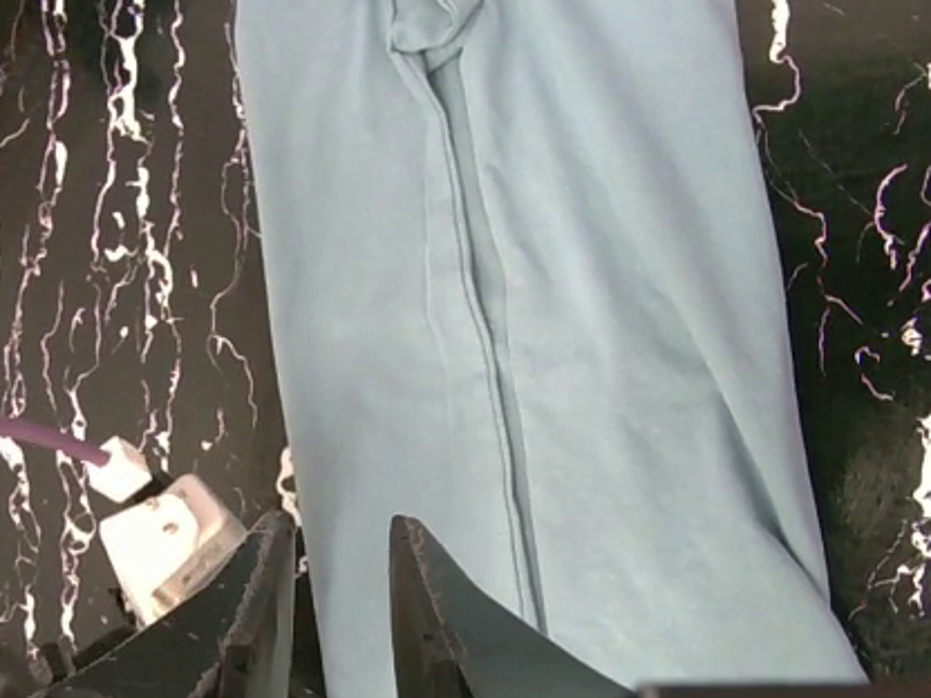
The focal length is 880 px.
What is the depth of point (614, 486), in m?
0.39
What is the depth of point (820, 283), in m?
0.36
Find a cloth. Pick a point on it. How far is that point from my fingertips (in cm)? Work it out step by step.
Where the fingertips would meet: pixel (338, 533), depth: about 14.9 cm
Cloth: pixel (527, 280), depth: about 40.3 cm
Ahead = object depth - fingertip depth = 40.3 - 14.9 = 25.4 cm
Right of the fingertips: about 8.3 cm
Down from the fingertips: about -8.3 cm
Total distance = sqrt(ahead^2 + right^2 + down^2) = sqrt(25.4^2 + 8.3^2 + (-8.3)^2) = 28.0 cm
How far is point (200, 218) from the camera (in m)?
0.50
